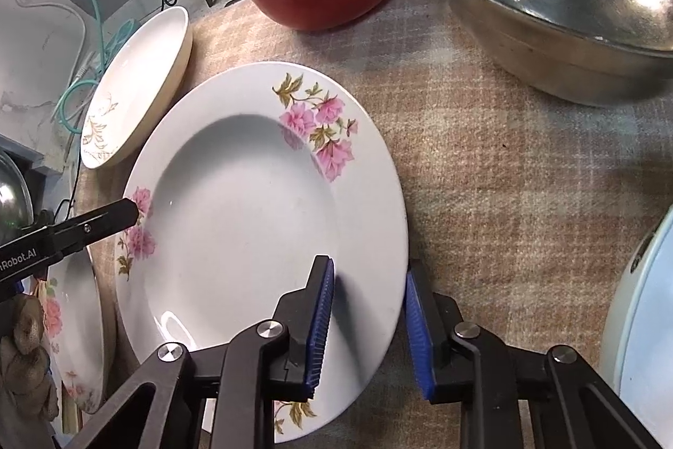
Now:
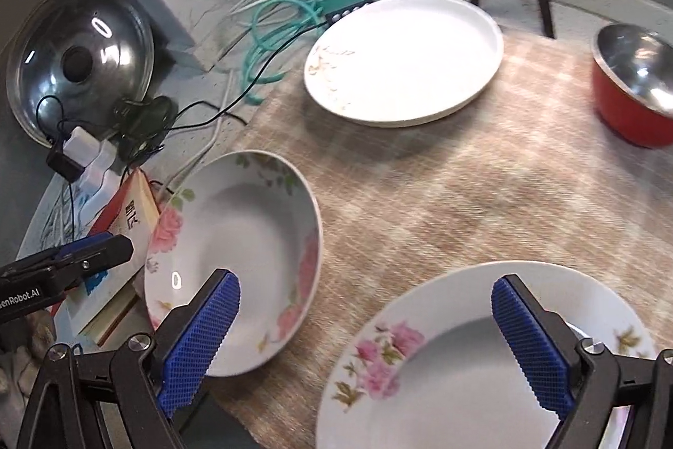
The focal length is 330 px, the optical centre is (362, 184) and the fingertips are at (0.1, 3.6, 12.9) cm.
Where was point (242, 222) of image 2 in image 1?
[86, 288]
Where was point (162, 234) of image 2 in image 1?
[52, 320]
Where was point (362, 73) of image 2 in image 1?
[121, 119]
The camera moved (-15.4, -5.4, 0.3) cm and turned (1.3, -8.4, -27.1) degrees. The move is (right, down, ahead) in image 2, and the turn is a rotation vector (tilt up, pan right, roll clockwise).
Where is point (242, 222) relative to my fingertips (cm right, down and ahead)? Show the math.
In image 1: (86, 288)
Lens distortion: too large to triangulate
Depth by eye ≈ 26.1 cm
Right of the camera ≈ -10.0 cm
Down from the camera ≈ 3.2 cm
From the fingertips = (right, down, depth) - fingertips = (-10.0, 3.2, 26.1) - (0.1, 3.6, 12.9) = (-10.1, -0.4, 13.2) cm
If I closed now, would that point be between the fingertips? no
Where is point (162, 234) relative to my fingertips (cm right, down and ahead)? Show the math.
In image 1: (52, 320)
Lens distortion: too large to triangulate
Depth by eye ≈ 25.4 cm
Right of the camera ≈ -17.9 cm
Down from the camera ≈ 4.5 cm
From the fingertips = (right, down, depth) - fingertips = (-17.9, 4.5, 25.4) - (0.1, 3.6, 12.9) = (-18.0, 0.9, 12.5) cm
If I closed now, would that point be between the fingertips? no
